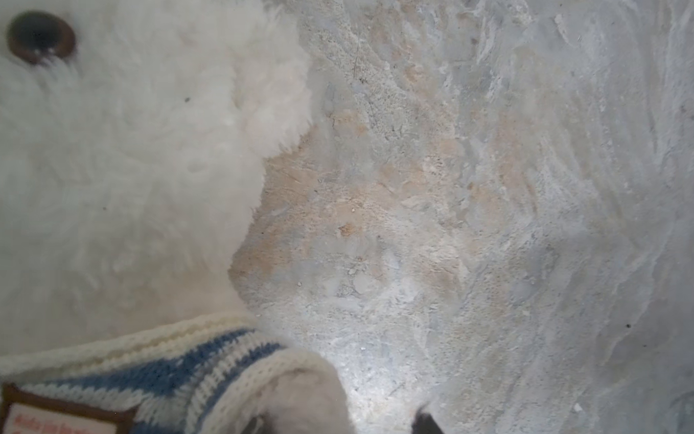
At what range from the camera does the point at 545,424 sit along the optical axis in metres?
0.241

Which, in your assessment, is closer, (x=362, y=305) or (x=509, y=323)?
(x=362, y=305)

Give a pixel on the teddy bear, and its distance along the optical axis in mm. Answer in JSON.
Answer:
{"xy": [78, 149], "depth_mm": 113}

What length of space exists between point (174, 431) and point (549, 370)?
24.9 cm

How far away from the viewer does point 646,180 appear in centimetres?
28.6

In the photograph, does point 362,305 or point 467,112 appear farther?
point 467,112

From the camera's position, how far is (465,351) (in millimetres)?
226

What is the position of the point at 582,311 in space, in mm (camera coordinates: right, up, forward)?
(176, -67, 258)

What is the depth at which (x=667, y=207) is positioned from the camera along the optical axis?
29.1 centimetres

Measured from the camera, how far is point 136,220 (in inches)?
4.49

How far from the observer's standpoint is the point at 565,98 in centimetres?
26.8

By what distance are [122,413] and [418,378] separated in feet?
0.544

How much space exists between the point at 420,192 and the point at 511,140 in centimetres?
8.2

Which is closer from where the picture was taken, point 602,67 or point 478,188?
point 478,188

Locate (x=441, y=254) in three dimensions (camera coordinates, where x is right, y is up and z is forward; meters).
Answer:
(0.062, -0.024, 0.227)

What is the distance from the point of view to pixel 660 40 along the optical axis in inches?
11.89

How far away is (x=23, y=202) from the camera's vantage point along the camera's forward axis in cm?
10.5

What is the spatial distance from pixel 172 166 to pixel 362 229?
0.117 meters
